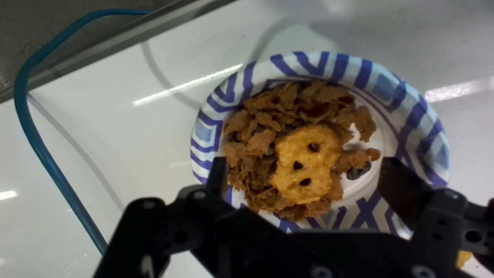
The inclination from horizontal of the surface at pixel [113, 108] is 0 degrees.
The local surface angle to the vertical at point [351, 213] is 25 degrees.
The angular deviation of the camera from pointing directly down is 33 degrees.
